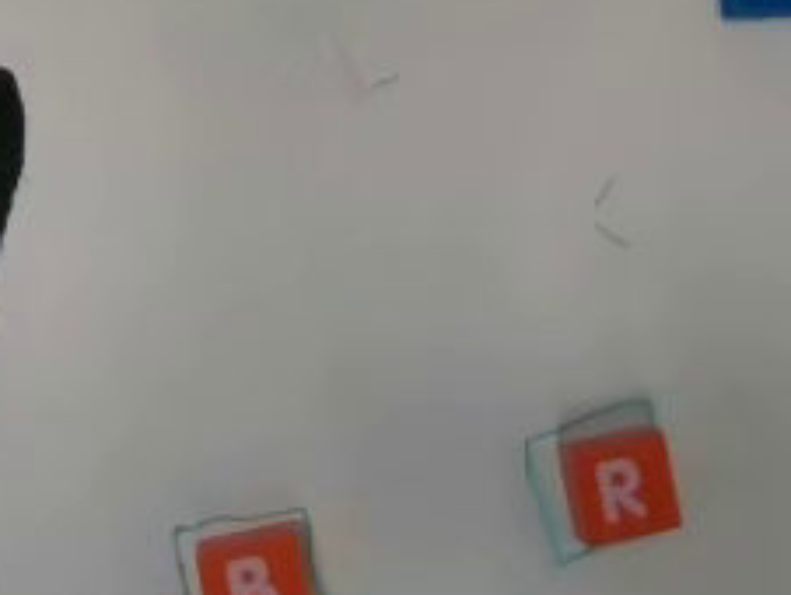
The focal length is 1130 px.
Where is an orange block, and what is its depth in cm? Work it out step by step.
Position in the image: (624, 502)
Edges: (570, 495), (673, 474)
Size in pixels = sqrt((673 - 570)^2 + (495 - 474)^2) = 105 px
True size ≈ 3.2 cm
Depth = focal length * true size / size in pixels = 1130 * 3.2 / 105 = 34.4 cm
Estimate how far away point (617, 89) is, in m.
0.366
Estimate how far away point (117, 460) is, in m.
0.334
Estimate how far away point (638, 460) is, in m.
0.335
